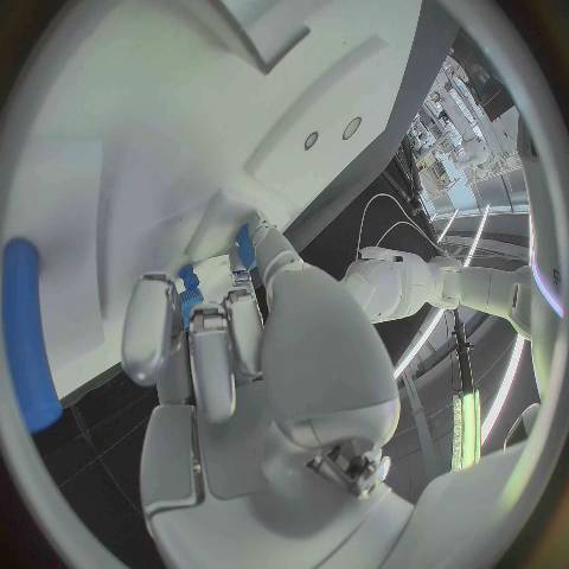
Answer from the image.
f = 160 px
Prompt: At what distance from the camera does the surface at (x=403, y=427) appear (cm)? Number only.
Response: 162.8

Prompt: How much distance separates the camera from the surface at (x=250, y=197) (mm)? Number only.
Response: 111

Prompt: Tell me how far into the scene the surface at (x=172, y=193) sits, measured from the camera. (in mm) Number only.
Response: 60

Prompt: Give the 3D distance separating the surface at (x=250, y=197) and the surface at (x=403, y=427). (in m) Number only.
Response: 3.067

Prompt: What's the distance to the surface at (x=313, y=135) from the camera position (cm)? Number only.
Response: 9.0

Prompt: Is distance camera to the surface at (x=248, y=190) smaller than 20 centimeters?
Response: Yes.

